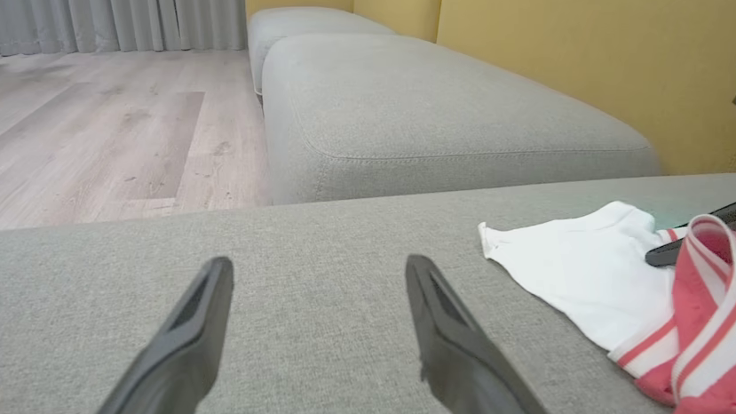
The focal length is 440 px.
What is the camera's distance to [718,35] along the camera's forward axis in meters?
0.661

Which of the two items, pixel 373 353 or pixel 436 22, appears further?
pixel 436 22

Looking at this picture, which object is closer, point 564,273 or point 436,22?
point 564,273

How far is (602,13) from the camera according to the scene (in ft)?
2.835

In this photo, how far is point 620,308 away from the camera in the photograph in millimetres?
228

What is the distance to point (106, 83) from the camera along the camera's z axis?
2.176 metres

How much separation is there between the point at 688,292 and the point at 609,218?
10.5 cm

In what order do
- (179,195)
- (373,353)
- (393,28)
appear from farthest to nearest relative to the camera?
1. (393,28)
2. (179,195)
3. (373,353)

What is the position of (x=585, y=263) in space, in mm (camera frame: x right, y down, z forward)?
(129, 34, 274)

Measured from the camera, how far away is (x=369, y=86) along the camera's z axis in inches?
30.02

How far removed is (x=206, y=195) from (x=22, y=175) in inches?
23.02

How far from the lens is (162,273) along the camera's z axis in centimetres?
25.1

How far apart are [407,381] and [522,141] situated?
1.672 ft

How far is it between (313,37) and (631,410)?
51.69 inches

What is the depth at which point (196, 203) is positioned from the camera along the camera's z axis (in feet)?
3.579

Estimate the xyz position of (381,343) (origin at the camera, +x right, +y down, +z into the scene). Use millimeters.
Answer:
(6, 66, 208)

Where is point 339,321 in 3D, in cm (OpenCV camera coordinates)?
(-1.5, 5.9, 22.0)

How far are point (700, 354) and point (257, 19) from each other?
2.375 meters

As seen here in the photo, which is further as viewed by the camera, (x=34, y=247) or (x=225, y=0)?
(x=225, y=0)

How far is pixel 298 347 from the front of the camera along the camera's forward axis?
7.89 inches

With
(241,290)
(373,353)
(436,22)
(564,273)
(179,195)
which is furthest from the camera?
(436,22)

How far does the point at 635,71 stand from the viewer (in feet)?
2.601
